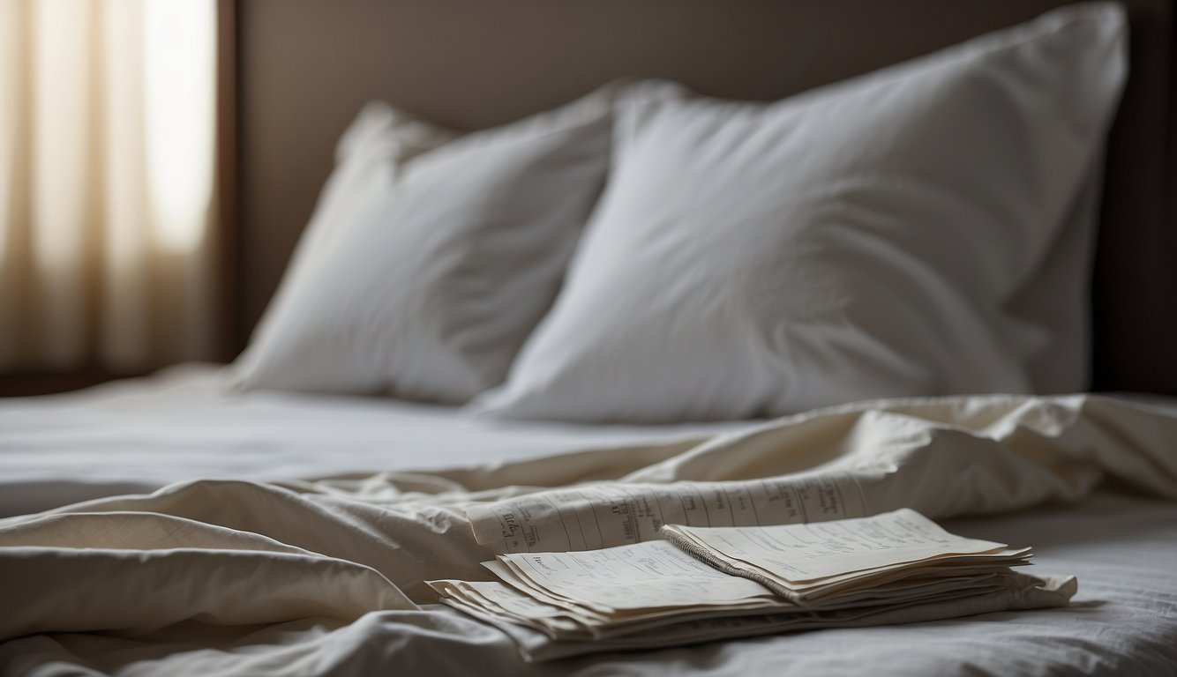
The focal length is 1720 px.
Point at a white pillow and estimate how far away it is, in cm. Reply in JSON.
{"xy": [433, 256], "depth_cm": 196.5}
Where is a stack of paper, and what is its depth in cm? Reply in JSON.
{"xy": [750, 581], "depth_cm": 104.6}
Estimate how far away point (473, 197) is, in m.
2.008
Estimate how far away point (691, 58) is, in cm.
218.8
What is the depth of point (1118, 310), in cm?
181.3
